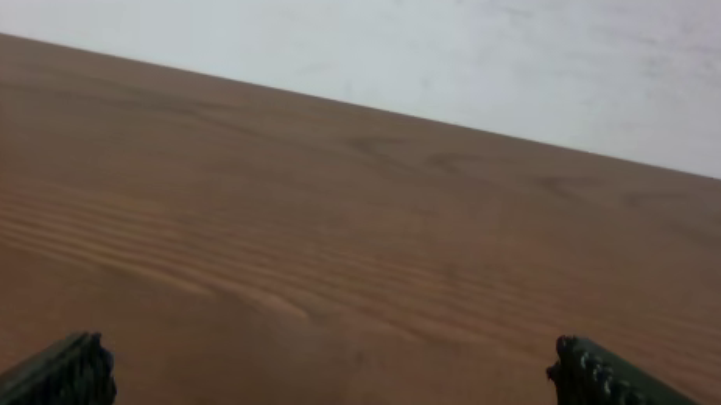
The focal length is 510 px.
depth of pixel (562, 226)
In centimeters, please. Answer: 46.9 centimeters.
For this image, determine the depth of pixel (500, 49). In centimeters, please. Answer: 56.6 centimeters.
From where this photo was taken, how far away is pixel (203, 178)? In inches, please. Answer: 16.9 inches.
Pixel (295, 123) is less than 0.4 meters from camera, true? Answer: No.
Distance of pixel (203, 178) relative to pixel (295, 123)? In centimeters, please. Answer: 14.8 centimeters.
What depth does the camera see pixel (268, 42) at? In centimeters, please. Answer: 58.8 centimeters.
